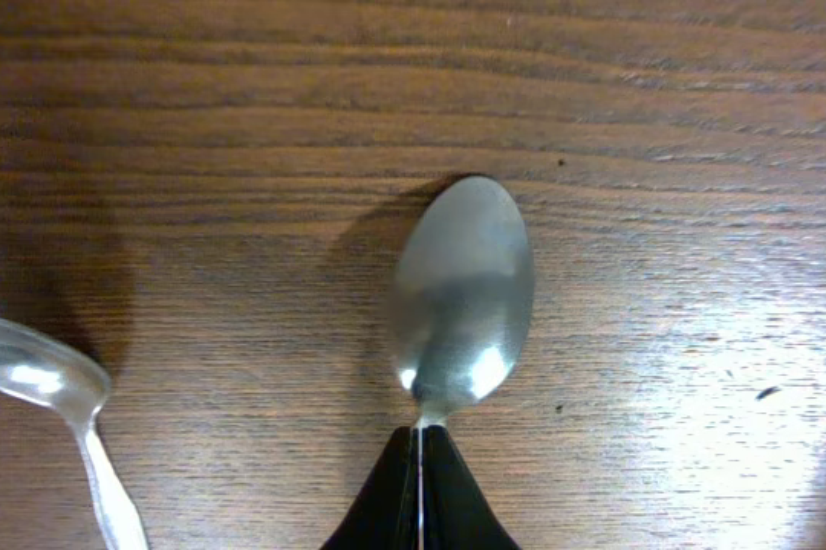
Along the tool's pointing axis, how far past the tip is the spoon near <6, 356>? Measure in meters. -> It's 0.008 meters.
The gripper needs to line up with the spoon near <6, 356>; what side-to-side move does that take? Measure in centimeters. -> 8.1 centimeters to the left, roughly.
